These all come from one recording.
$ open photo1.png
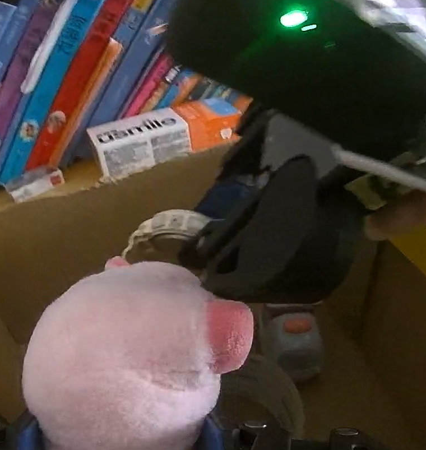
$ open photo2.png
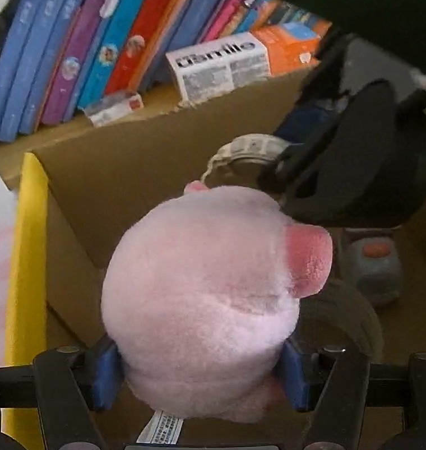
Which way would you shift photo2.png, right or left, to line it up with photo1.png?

left

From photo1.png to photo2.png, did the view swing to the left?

yes

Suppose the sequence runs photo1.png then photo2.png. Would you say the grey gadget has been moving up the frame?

yes

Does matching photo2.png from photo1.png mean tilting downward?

yes

